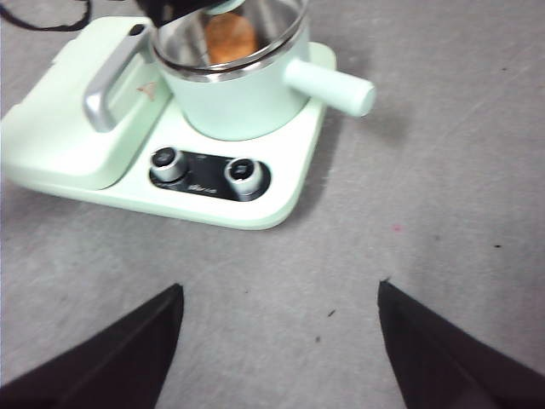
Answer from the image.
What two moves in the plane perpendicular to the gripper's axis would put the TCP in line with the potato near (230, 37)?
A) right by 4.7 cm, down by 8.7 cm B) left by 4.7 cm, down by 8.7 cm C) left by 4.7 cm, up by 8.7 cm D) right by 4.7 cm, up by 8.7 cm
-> C
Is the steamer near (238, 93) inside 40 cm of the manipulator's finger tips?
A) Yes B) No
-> A
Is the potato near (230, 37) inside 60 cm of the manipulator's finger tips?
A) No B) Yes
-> B
